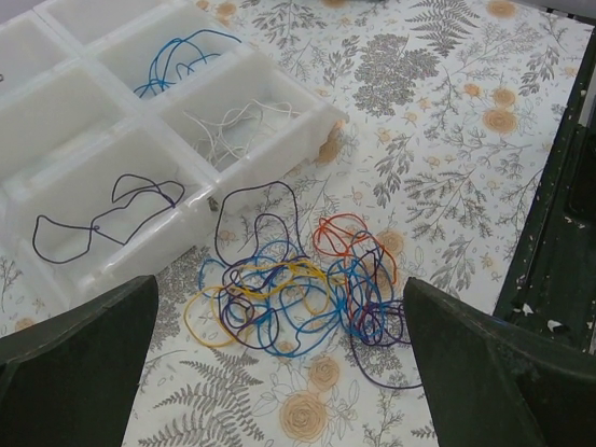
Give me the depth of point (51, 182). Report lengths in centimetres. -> 37.8 centimetres
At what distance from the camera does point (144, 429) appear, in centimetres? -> 34.9 centimetres
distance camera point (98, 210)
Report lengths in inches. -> 17.1 inches
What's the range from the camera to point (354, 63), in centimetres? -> 56.7 centimetres
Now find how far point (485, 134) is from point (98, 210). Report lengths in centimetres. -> 44.5 centimetres
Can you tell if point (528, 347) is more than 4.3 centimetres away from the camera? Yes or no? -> yes
